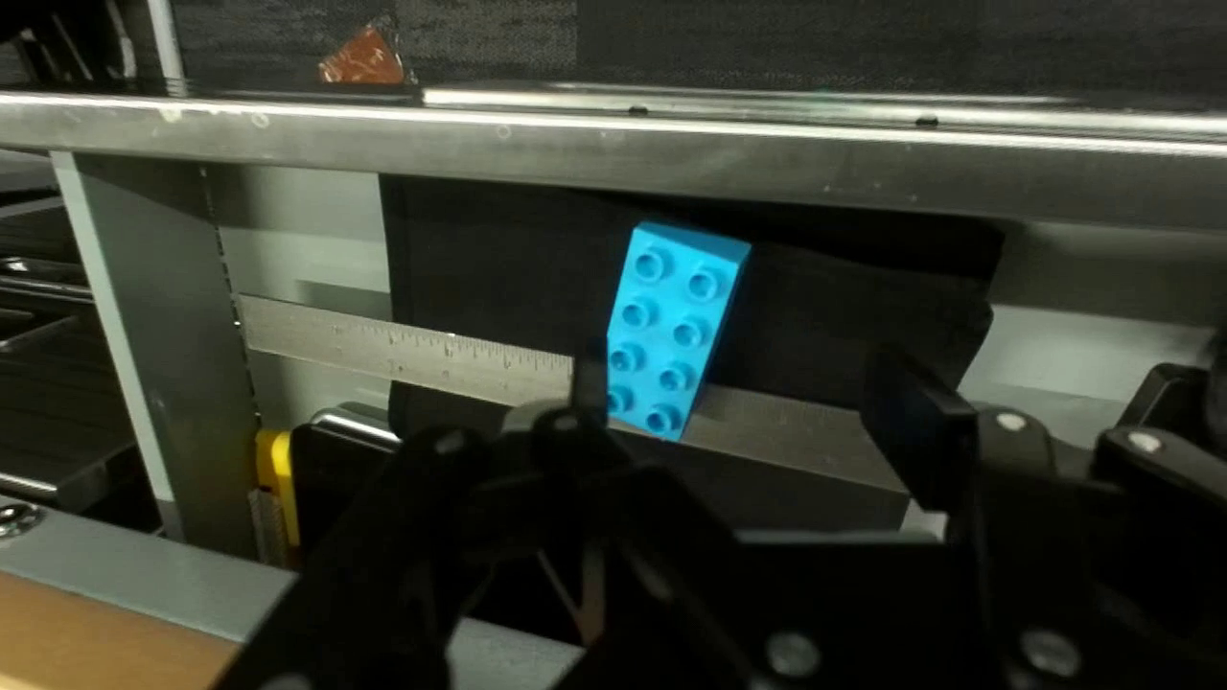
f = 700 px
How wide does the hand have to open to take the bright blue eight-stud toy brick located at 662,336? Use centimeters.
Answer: 3.5 centimeters
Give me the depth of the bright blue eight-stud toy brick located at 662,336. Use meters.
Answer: 0.224 meters
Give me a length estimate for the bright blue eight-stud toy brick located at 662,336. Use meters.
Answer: 0.068 meters
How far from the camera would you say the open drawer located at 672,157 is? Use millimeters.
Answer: 179 millimeters
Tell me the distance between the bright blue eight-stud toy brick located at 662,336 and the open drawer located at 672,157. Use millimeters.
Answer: 64 millimeters
